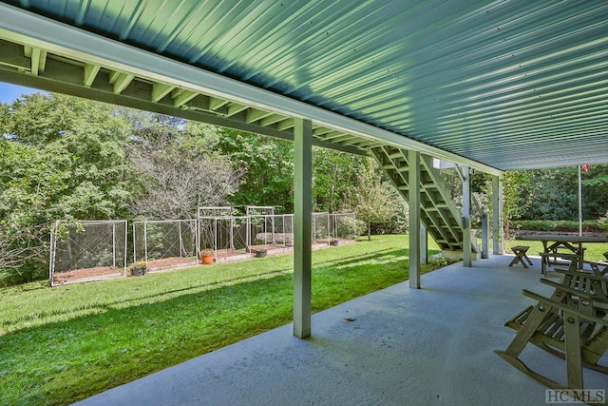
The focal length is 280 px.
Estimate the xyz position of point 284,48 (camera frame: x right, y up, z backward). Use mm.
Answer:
(-132, 1046, -1920)

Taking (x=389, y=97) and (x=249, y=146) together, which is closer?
(x=389, y=97)

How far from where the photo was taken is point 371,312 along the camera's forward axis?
375 cm

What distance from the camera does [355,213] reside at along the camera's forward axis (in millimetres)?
12852

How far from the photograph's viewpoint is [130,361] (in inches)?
107

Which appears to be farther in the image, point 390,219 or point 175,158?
point 390,219

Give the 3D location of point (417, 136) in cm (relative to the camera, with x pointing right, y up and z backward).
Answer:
(175, 103, -436)

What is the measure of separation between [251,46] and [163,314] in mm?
3825

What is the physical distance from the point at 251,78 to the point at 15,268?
6.98m

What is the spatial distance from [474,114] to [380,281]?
3501mm

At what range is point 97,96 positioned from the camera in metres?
2.71

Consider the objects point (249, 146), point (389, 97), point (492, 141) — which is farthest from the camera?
point (249, 146)

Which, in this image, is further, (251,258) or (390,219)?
(390,219)

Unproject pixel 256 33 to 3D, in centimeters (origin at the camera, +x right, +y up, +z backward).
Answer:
(-29, 106, -176)

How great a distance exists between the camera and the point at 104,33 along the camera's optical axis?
174 centimetres

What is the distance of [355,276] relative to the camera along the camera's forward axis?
20.2ft

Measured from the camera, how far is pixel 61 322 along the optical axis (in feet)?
12.5

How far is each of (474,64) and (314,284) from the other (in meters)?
4.44

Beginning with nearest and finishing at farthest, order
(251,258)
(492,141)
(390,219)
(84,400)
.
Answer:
1. (84,400)
2. (492,141)
3. (251,258)
4. (390,219)

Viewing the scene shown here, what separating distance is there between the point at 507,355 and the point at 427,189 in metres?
4.31

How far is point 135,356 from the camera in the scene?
2.84 meters

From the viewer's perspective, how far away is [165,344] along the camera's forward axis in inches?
122

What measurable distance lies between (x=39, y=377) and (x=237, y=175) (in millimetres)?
8437
